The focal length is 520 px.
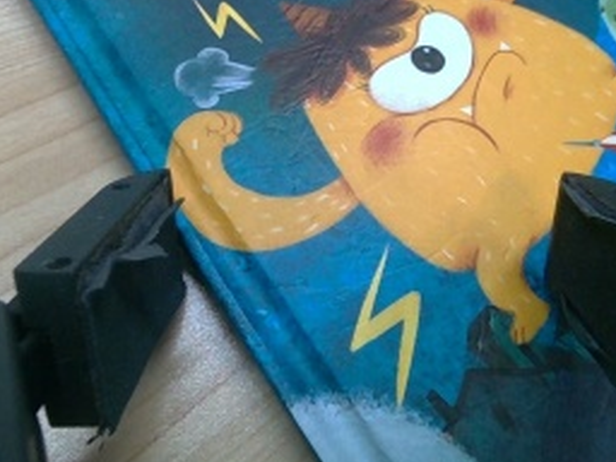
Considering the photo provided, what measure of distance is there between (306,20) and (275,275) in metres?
0.064

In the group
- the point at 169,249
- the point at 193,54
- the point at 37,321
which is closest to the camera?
the point at 37,321

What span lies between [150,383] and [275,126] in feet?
0.177

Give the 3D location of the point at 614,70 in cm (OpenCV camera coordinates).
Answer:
(8.1, -4.2, 13.3)

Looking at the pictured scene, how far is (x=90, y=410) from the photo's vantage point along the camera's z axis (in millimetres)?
68

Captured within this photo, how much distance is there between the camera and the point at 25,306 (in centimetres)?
6.5

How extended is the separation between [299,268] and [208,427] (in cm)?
3.3

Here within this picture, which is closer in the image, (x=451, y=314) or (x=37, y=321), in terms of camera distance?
(x=37, y=321)

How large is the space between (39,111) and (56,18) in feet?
0.082

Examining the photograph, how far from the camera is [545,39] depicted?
133 millimetres

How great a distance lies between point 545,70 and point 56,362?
12.4 centimetres

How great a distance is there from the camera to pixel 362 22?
4.84 inches

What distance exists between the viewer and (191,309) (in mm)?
91

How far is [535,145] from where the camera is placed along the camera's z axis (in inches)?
4.56

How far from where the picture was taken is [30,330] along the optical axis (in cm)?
6.5

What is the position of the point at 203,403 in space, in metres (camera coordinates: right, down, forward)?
(-0.019, 0.031, 0.096)

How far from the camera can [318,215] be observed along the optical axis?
9.8cm

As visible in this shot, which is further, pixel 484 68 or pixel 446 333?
pixel 484 68

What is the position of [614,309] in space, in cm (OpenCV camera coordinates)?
(4.8, 1.2, 8.0)

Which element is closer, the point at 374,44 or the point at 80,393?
the point at 80,393

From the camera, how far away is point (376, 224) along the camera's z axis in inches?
3.89

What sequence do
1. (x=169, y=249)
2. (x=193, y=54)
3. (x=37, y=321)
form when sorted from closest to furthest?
(x=37, y=321)
(x=169, y=249)
(x=193, y=54)

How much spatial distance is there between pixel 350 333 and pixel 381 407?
0.043ft
